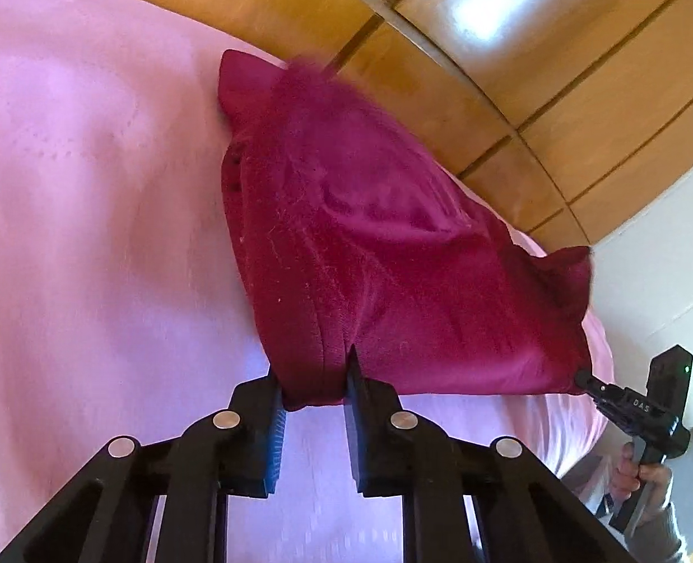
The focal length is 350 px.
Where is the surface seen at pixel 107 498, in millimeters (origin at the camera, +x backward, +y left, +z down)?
(-45, 45, 44)

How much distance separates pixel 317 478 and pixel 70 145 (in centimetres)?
24.4

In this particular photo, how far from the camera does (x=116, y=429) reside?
4.43 inches

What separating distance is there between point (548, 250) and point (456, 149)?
0.646 m

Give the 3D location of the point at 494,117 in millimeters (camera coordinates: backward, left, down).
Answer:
(-604, -312, -331)

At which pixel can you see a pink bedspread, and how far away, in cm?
(35, 232), 11.8 cm

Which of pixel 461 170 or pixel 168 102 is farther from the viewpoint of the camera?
pixel 461 170

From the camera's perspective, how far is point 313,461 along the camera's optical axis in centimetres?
16.8

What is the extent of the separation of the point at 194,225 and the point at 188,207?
0.044ft

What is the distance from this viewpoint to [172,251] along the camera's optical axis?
0.568 feet

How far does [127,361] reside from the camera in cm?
13.1

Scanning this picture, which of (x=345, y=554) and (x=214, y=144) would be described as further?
(x=214, y=144)

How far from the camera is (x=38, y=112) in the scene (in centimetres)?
13.2

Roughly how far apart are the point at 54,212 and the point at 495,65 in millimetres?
679

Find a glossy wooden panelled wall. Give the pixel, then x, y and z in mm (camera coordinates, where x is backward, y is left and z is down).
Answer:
(483,9), at (-407, -245, -447)

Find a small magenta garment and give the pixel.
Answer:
(371,244)

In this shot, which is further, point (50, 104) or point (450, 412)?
point (450, 412)

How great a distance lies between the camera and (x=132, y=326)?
14.0cm

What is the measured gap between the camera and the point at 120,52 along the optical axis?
0.200 metres

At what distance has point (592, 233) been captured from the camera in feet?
3.281
